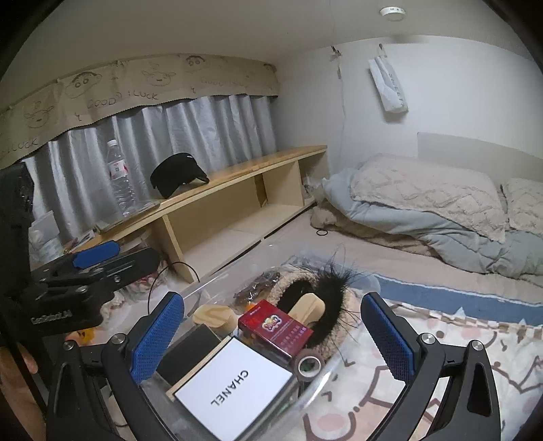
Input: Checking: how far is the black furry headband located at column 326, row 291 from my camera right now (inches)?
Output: 13.2
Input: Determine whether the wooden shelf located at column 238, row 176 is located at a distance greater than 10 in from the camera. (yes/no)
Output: Yes
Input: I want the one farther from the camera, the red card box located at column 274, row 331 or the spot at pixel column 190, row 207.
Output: spot at pixel column 190, row 207
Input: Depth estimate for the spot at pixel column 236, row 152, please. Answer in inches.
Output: 42.3
